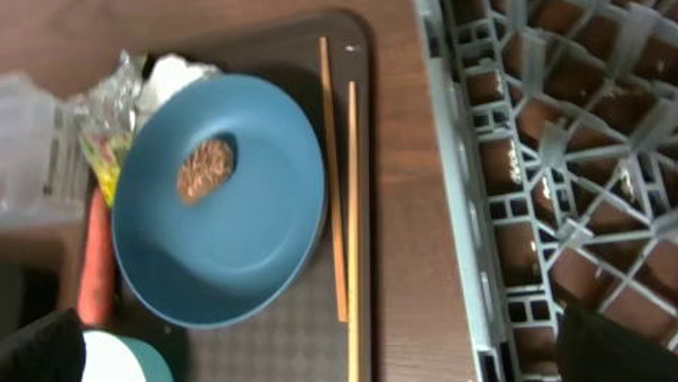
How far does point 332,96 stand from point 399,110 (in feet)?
0.20

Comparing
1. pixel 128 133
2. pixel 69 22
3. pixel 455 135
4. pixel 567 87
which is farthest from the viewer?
pixel 69 22

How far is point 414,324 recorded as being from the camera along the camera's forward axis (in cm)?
33.9

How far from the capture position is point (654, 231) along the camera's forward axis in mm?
280

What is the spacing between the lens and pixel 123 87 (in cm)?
45.4

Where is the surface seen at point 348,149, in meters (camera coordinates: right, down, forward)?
(0.007, -0.034, 0.378)

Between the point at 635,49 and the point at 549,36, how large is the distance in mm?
64

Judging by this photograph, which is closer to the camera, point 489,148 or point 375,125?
point 489,148

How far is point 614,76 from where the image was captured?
306 mm

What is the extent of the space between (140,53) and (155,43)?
0.02 meters

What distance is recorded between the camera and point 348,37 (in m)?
0.40

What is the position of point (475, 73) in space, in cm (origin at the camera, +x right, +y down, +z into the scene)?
(10.0, -8.6, 34.2)

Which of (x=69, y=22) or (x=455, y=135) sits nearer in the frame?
(x=455, y=135)

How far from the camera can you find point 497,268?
0.992 feet

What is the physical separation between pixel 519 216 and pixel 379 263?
0.350 feet

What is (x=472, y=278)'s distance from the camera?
0.23 m

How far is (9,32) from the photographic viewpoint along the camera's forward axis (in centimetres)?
59.8

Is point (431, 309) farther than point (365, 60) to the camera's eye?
No

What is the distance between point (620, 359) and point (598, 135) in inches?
10.64

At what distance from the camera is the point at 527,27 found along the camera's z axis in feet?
1.09

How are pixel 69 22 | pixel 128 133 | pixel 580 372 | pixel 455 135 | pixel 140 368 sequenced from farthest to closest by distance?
pixel 69 22 > pixel 128 133 > pixel 140 368 > pixel 455 135 > pixel 580 372

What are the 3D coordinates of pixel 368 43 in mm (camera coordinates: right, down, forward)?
(25, -126, 395)

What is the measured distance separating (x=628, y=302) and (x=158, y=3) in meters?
0.51
